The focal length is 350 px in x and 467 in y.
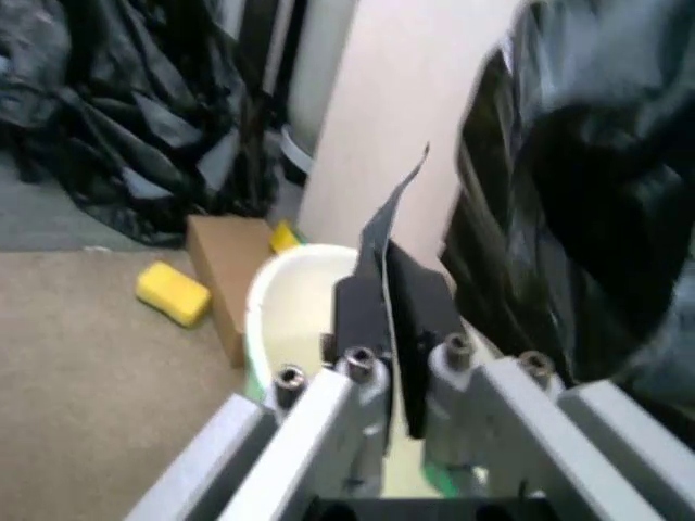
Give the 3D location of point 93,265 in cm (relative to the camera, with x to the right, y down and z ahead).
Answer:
(-44.0, 0.4, 61.6)

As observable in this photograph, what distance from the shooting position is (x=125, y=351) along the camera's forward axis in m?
0.527

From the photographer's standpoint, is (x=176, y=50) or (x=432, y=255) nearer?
(x=432, y=255)

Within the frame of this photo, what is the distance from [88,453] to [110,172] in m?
0.479

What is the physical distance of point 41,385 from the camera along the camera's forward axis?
0.443 meters

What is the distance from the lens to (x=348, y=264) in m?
0.392

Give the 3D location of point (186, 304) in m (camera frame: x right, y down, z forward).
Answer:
(-0.271, 0.055, 0.606)

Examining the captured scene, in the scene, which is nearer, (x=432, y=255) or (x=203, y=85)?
(x=432, y=255)

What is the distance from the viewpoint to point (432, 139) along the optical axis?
60.8 cm

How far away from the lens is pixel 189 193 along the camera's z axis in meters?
0.751

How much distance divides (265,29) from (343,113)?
49.9 centimetres

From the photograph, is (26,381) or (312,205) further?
(312,205)

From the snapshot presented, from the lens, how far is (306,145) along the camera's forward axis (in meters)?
1.217

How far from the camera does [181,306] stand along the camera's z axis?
1.970 ft

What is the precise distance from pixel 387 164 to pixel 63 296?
57.1 cm

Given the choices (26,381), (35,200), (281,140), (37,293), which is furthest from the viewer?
(281,140)

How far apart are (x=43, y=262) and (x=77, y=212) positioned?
0.466ft

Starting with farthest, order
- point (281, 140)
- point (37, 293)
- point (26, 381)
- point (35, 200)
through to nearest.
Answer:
point (281, 140), point (35, 200), point (37, 293), point (26, 381)

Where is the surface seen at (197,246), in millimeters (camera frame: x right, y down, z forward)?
(-298, -23, 715)

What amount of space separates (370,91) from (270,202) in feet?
1.480

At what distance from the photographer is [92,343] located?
20.25 inches

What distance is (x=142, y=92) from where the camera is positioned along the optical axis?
741 millimetres

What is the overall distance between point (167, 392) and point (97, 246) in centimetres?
29.4
